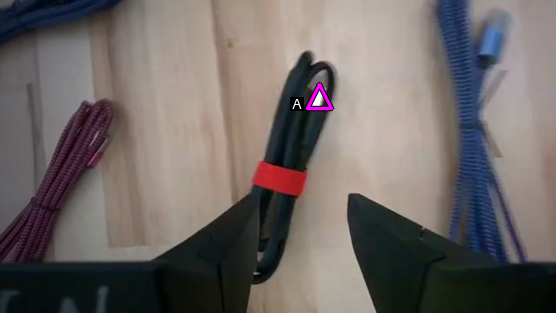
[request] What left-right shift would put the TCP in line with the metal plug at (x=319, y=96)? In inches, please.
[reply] Roughly 0.5 inches right for the metal plug at (x=319, y=96).
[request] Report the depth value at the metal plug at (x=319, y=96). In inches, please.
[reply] 6.5 inches, roughly.
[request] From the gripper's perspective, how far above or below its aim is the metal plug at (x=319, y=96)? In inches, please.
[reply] Just 1.3 inches up.
